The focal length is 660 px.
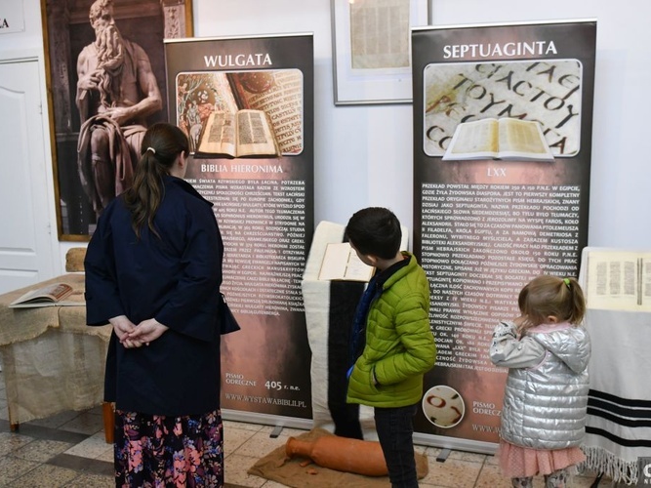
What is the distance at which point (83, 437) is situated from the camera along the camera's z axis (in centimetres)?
343

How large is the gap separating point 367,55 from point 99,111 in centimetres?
167

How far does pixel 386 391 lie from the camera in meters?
2.11

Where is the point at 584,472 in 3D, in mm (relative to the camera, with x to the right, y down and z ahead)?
(1137, 1006, 2893)

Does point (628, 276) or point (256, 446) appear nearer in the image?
point (628, 276)

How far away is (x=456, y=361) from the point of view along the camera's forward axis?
3.09 meters

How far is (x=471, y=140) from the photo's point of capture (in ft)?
9.60

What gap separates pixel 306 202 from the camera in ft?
10.8

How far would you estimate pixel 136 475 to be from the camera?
7.41 feet

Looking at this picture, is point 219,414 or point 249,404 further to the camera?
point 249,404

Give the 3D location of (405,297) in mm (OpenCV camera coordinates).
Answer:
(246, 164, 2026)

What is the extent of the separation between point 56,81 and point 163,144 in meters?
2.30

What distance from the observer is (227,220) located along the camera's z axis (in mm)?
3419

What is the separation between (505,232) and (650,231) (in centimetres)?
65

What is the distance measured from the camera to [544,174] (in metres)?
2.84

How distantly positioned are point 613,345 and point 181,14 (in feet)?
9.00

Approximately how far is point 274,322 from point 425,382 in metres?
0.83

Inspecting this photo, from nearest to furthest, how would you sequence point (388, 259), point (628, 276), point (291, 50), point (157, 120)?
1. point (388, 259)
2. point (628, 276)
3. point (291, 50)
4. point (157, 120)

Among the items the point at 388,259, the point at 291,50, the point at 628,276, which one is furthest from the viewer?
the point at 291,50

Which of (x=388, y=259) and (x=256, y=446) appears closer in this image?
(x=388, y=259)

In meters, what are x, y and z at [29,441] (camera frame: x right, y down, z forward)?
(-1.52, 1.01, 3.39)

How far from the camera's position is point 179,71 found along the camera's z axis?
11.1 feet

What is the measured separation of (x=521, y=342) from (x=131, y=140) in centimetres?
260
